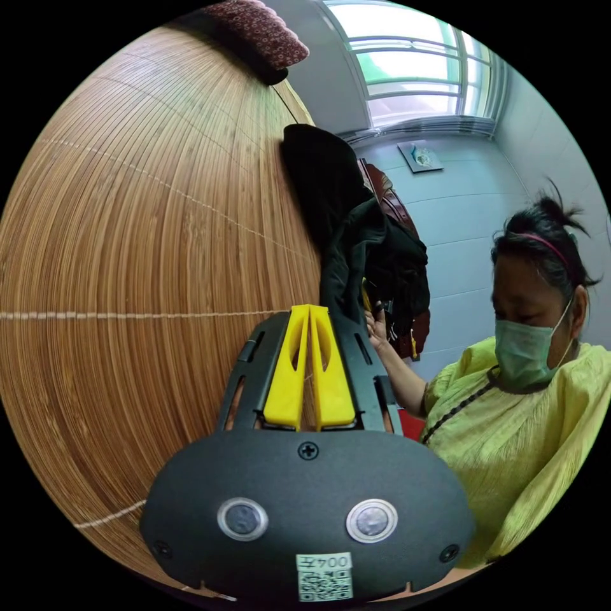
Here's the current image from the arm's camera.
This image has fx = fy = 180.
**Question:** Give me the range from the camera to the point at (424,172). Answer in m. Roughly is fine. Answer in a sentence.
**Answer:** Looking through the camera, the point at (424,172) is about 1.58 metres away.

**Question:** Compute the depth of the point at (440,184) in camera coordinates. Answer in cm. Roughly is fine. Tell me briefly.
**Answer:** The point at (440,184) sits 151 centimetres from the camera.

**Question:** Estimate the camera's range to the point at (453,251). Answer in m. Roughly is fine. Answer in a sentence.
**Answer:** Along the camera's viewing axis, the point at (453,251) is 1.52 metres out.

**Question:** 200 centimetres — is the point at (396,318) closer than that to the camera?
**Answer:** yes

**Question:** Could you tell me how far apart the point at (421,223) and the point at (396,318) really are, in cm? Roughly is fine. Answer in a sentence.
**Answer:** The direct distance between the point at (421,223) and the point at (396,318) works out to 149 centimetres.

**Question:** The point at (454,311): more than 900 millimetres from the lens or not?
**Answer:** yes

